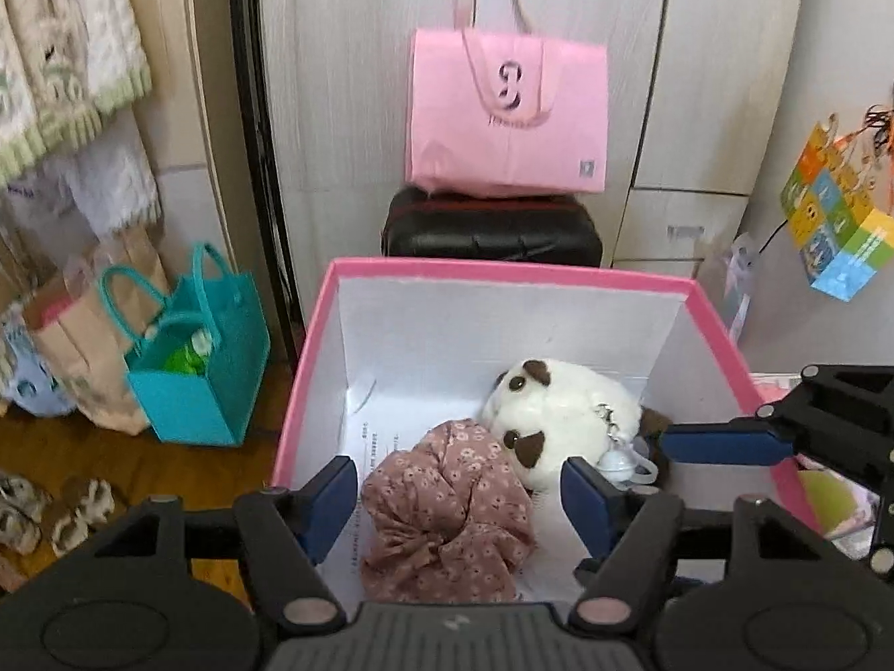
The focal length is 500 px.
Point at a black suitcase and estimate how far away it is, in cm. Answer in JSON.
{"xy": [445, 224], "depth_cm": 76.8}
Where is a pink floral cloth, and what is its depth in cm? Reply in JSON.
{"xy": [449, 509], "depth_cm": 23.3}
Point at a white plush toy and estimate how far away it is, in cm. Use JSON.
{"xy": [550, 412], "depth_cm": 24.6}
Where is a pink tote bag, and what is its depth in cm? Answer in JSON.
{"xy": [509, 115], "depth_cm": 71.6}
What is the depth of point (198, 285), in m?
0.737
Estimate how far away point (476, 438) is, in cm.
25.5
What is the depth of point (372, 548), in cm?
22.6
